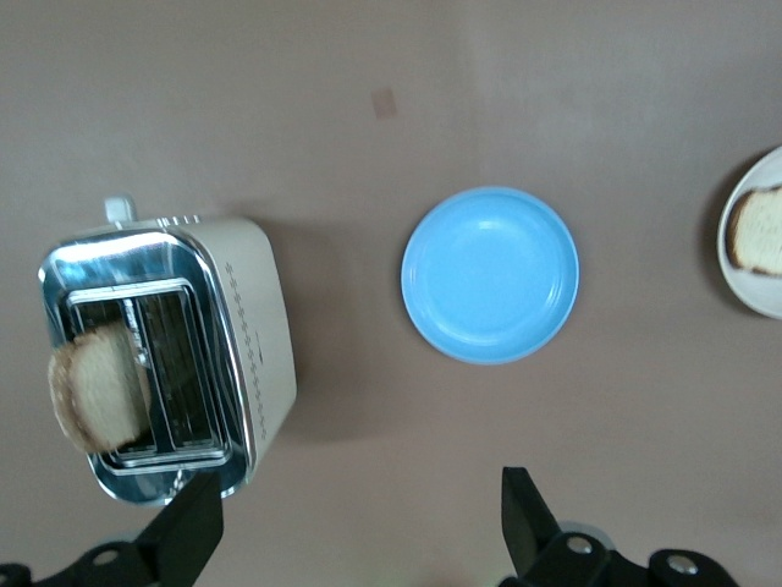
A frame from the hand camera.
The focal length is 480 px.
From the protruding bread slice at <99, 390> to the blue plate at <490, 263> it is 40.2 cm.
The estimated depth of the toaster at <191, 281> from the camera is 38.0 cm.
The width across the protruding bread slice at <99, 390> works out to 6.9 cm.
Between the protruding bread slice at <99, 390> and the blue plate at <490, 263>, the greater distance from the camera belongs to the blue plate.
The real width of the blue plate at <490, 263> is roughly 20.0 cm.
